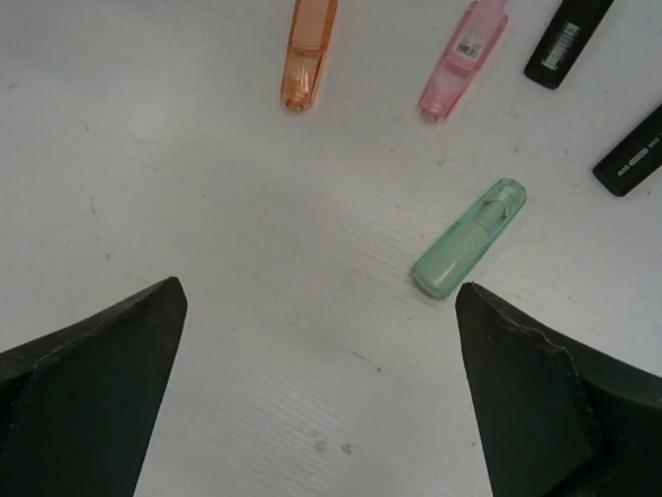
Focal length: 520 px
What's the depth of pixel (144, 316) in this frame (m)?
0.123 metres
Depth reading at pixel (452, 66) (m)?
0.316 metres
Depth estimate for pixel (114, 217), please. I need it in m.
0.334 metres
How far away from the viewer does pixel (290, 308) sit (m)?
0.314 metres
Report the point-to-point distance between pixel (452, 66) and pixel (144, 316). I need it in m.
0.262 metres
How much distance separates the camera from pixel (371, 222) (m)?
0.317 metres
